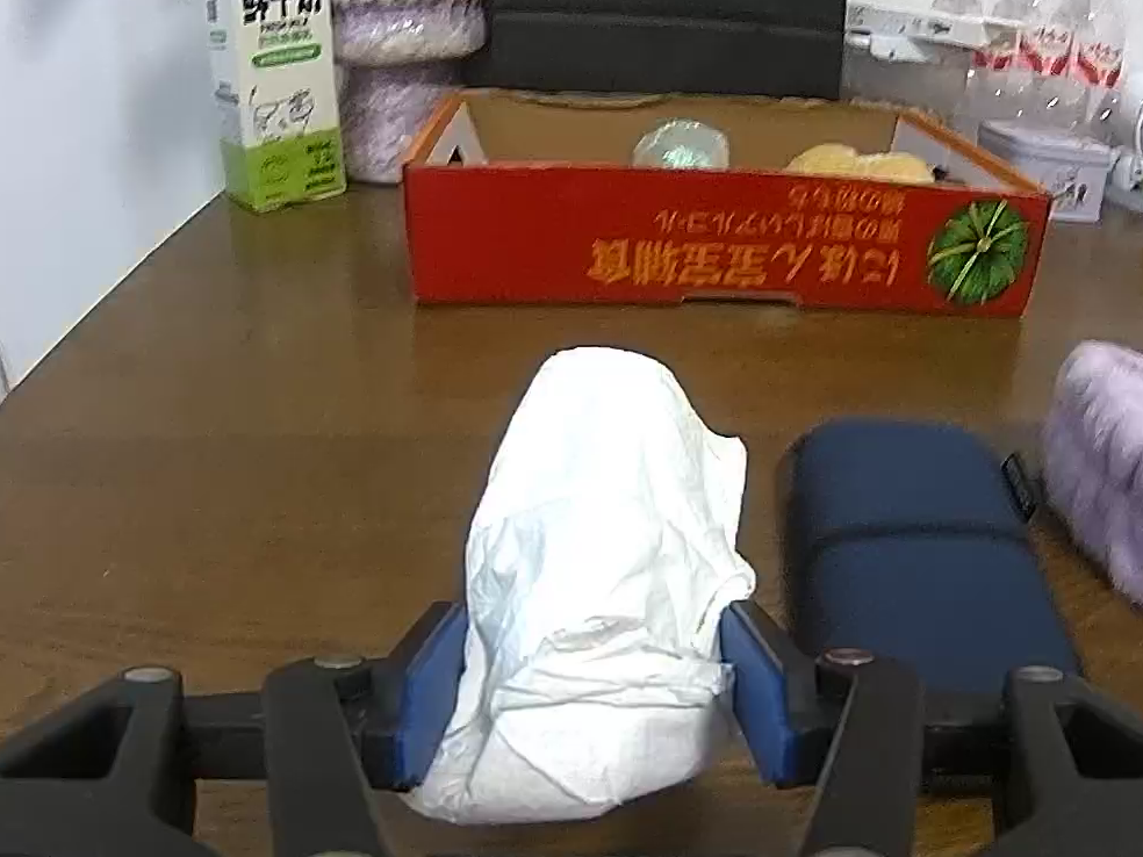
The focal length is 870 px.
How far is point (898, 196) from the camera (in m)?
0.39
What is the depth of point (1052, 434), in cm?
27.7
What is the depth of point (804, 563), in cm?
23.3
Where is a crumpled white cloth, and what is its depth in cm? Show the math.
Position in the image: (601, 516)
Opposite edges: (465, 569), (718, 629)
Apparent size = sqrt((718 - 465)**2 + (629 - 569)**2) = 260 px
True size ~ 4.6 cm
Depth = focal length * true size / apparent size = 870 * 4.6 / 260 = 15.4 cm
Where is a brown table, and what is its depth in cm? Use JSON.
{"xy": [229, 472], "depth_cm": 29.1}
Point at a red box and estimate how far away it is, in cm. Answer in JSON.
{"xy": [717, 249], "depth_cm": 40.5}
